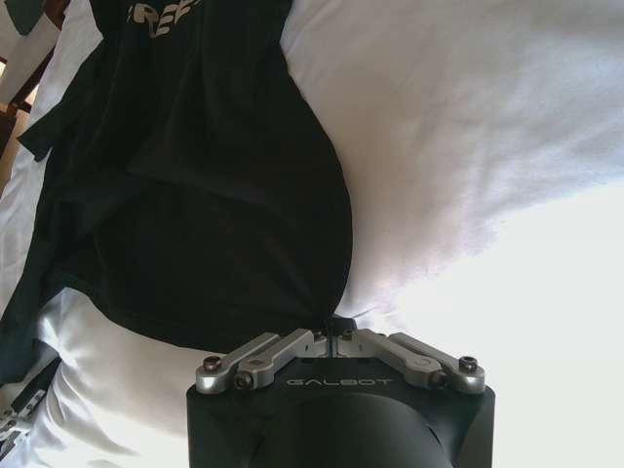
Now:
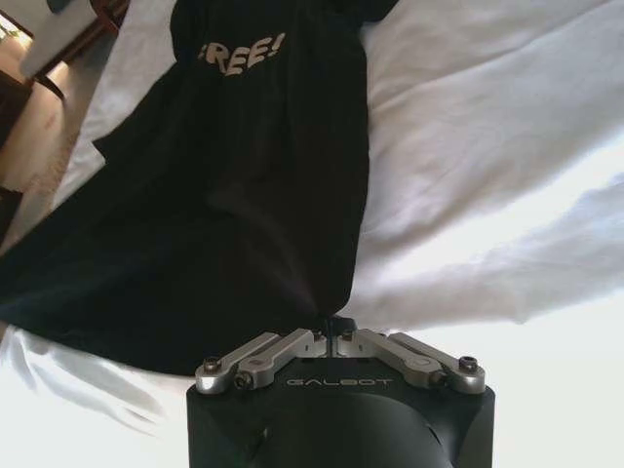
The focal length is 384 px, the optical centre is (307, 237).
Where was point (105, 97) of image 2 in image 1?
[44, 95]
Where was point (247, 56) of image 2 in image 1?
[174, 12]
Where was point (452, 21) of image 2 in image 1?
out of view
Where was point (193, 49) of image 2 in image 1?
[117, 17]
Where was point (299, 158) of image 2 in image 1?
[220, 104]
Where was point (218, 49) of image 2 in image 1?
[147, 10]
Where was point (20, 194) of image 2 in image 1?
hidden
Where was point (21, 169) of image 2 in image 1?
hidden
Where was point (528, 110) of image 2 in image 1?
out of view
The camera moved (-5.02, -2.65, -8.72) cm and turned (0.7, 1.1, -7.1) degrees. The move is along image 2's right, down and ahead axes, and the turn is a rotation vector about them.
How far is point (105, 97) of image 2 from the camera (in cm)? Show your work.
Same point in image 1: (44, 95)
Lens distortion: small
Corrected for the turn = (44, 95) rotated by (-0.7, -1.1, 7.1) degrees = (54, 66)
Parallax in x = 54 - 105 = -51 px
Pixels from centre = 54 - 307 = -253 px
Depth = (focal length * move right - pixels from centre * move ahead) / parallax = (384 * (-5.02) - (-253) * (-8.72)) / (-51) = (-1927.68 - 2206.16) / (-51) = -4133.84 / (-51) = 81.1 cm
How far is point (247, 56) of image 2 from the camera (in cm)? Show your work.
Same point in image 1: (174, 12)
Lens distortion: small
Corrected for the turn = (174, 12) rotated by (-0.7, -1.1, 7.1) degrees = (195, 2)
Parallax in y = 2 - 56 = -54 px
Pixels from centre = 2 - 237 = -235 px
Depth = (focal length * move down - pixels from centre * move ahead) / parallax = (384 * (-2.65) - (-235) * (-8.72)) / (-54) = (-1017.6 - 2049.2) / (-54) = -3066.8 / (-54) = 56.8 cm
